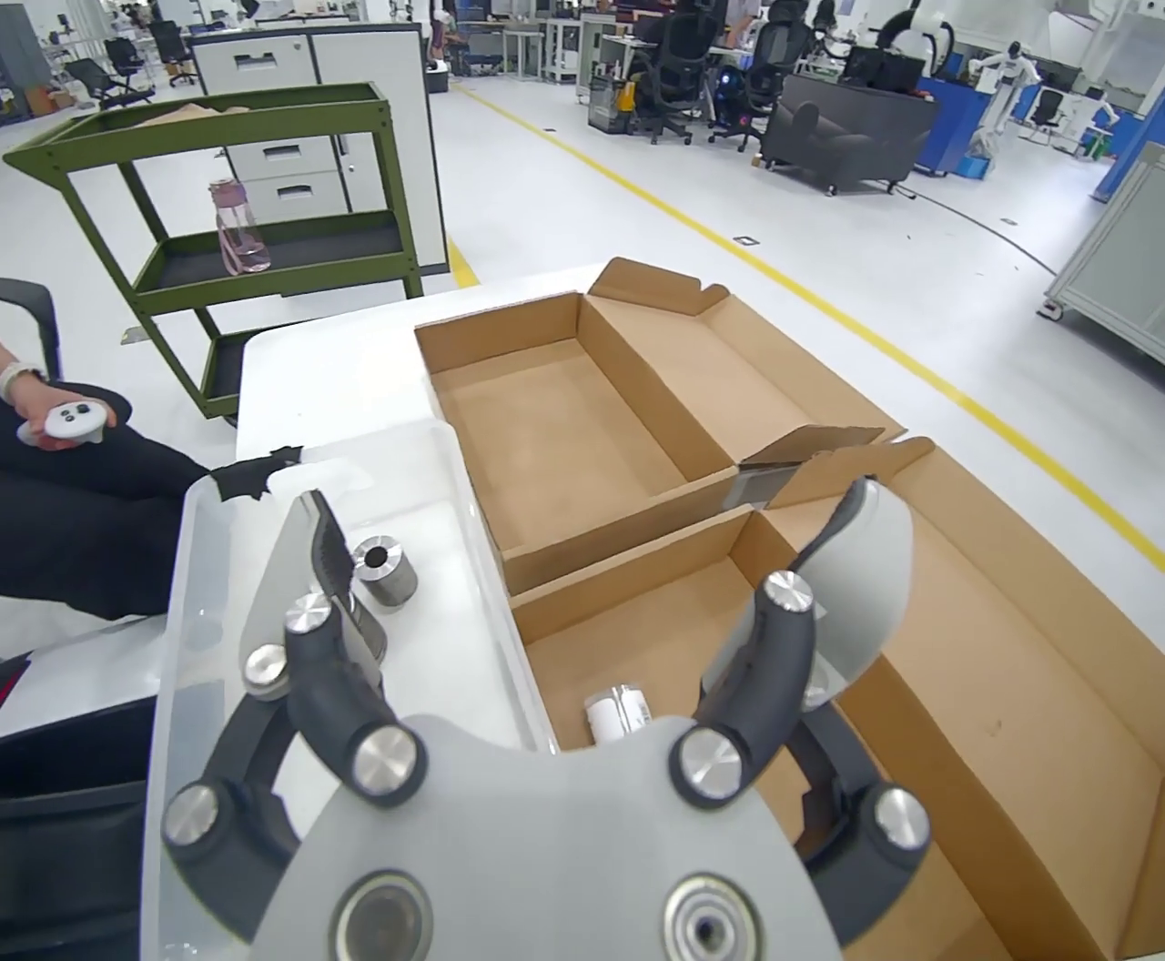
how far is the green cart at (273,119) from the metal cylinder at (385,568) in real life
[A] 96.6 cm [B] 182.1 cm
[A] 96.6 cm
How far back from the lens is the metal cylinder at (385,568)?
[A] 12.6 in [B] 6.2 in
[A] 12.6 in
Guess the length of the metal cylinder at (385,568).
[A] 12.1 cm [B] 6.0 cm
[B] 6.0 cm
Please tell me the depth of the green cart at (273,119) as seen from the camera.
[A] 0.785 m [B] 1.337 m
[A] 0.785 m
